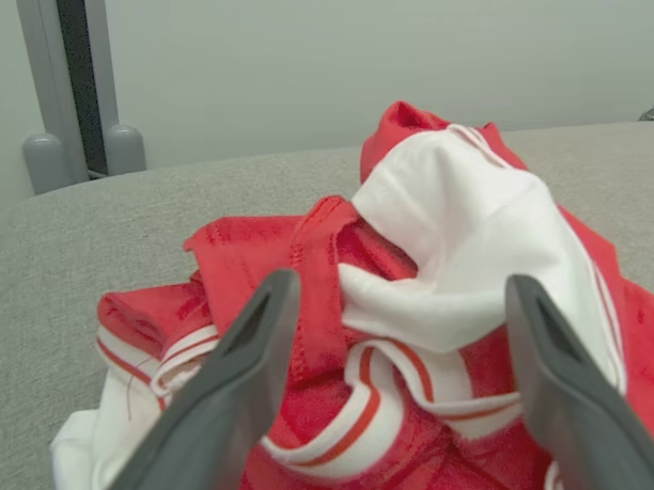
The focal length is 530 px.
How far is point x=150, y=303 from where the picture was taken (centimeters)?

19.2 cm

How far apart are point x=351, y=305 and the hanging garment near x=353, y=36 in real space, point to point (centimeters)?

not in this picture

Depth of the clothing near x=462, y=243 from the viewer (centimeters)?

14.0 cm

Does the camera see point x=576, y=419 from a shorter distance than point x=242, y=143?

yes

